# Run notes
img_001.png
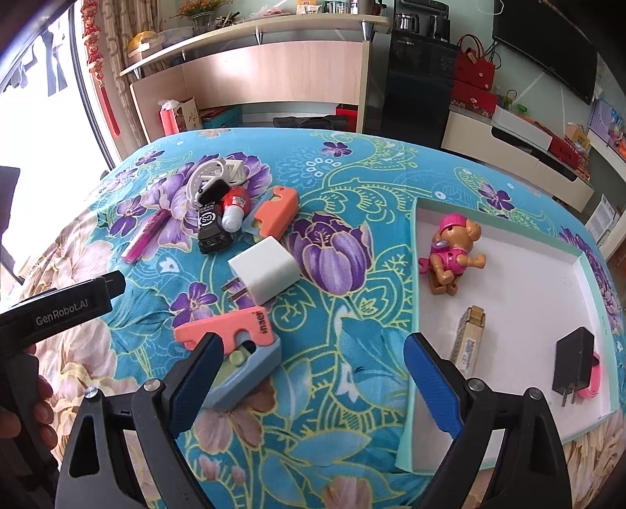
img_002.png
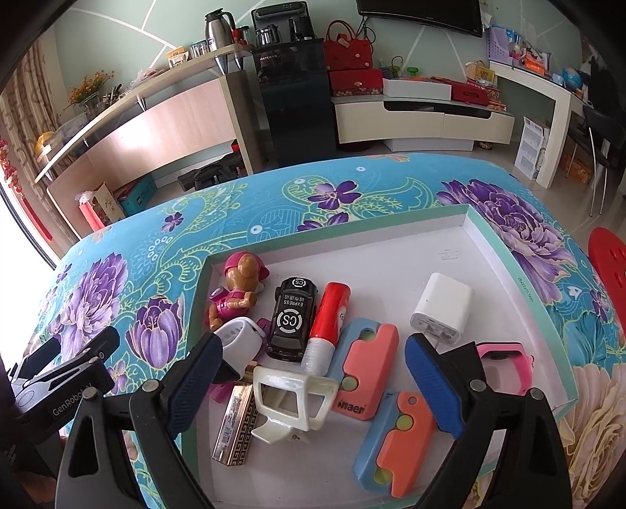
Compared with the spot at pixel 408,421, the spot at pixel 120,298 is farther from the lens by 133 mm.
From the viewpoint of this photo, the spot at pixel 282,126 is 1021 mm away.
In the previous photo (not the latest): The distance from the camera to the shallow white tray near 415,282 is 164 mm.
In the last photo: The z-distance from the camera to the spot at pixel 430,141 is 1172 mm.
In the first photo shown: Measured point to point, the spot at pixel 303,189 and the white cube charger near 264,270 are 133 mm apart.
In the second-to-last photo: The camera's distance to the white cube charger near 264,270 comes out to 171 mm.
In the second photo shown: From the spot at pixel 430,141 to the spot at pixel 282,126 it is 879 mm.
